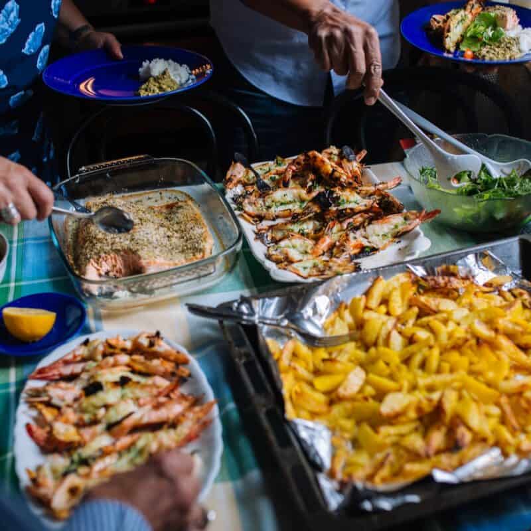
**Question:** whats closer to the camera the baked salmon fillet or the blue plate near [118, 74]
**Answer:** The baked salmon fillet.

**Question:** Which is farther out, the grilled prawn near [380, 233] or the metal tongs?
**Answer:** The grilled prawn.

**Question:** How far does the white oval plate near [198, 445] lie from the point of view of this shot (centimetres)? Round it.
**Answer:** 99 centimetres.

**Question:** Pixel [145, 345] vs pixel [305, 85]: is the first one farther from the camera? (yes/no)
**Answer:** No.

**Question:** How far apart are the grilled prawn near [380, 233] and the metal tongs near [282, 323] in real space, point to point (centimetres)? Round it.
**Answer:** 27 centimetres.

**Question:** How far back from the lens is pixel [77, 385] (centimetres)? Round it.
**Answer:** 103 centimetres.

